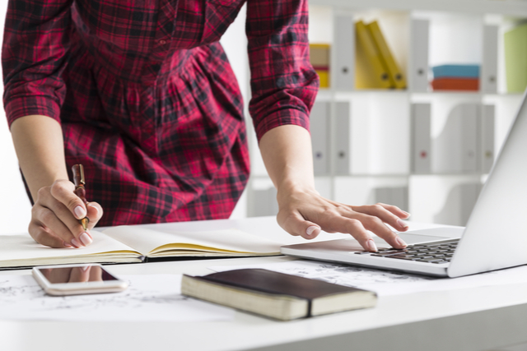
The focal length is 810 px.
Quick one: is the white binder at 343,53 under 0.12 m wide?
Answer:
Yep.
How long do you think the yellow binder at 386,56 is? Reply in plain English.
Answer:
Lengthwise, the yellow binder at 386,56 comes in at around 0.300 m.
What would a ruler say the white binder at 343,53 is, lengthwise? Reply in plain English.
Answer:
In the real world, the longest dimension of the white binder at 343,53 is about 0.305 m.
